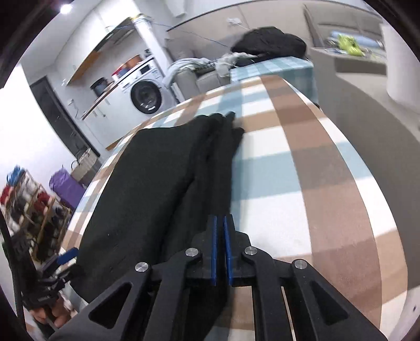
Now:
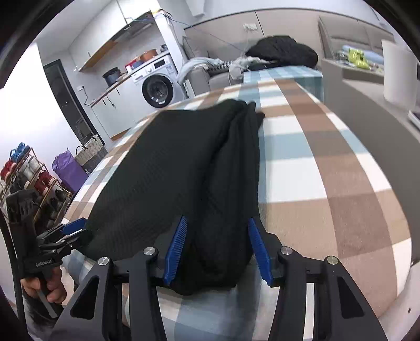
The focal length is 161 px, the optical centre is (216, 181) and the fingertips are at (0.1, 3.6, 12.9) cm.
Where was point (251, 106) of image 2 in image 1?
[228, 119]
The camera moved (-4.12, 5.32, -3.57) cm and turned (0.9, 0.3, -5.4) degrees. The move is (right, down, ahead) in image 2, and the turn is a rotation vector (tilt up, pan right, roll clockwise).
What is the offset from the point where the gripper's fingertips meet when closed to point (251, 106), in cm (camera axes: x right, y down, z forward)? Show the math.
In image 1: (228, 119)
Lens distortion: too large to triangulate
Depth: about 28.9 cm
Right of the camera: about 7.0 cm
Down from the camera: about -14.9 cm
From the fingertips = (right, down, depth) - fingertips = (7.0, -14.9, 28.9) - (0.1, 3.6, 12.9) = (6.9, -18.5, 16.0) cm
Would the fingertips close on that exact spot? no
